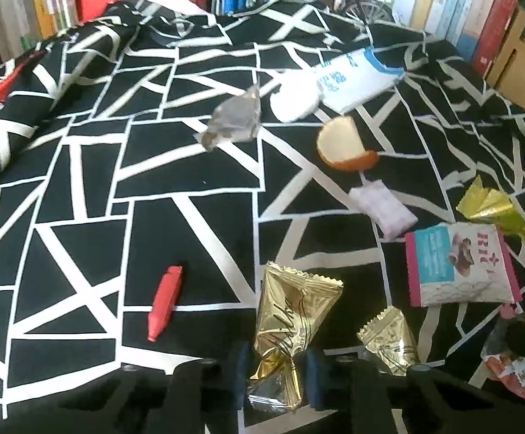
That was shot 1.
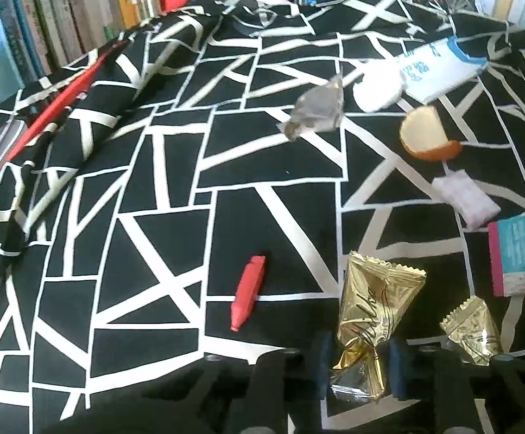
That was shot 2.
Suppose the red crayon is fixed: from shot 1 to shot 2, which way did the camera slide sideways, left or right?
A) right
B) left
B)

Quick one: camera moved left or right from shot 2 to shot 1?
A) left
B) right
B)

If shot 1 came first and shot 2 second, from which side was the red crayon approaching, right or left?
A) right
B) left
B)

